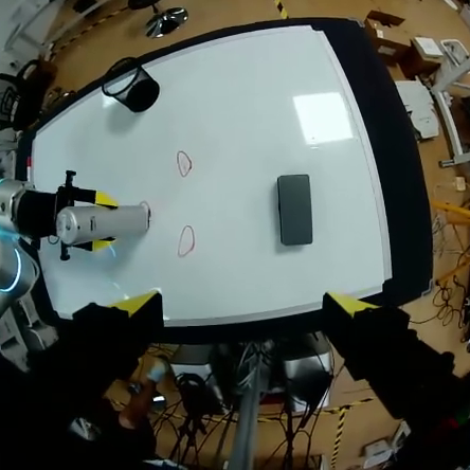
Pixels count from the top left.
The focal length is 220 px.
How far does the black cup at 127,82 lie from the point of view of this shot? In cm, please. 34.9 cm.
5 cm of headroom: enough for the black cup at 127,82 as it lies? Nope.
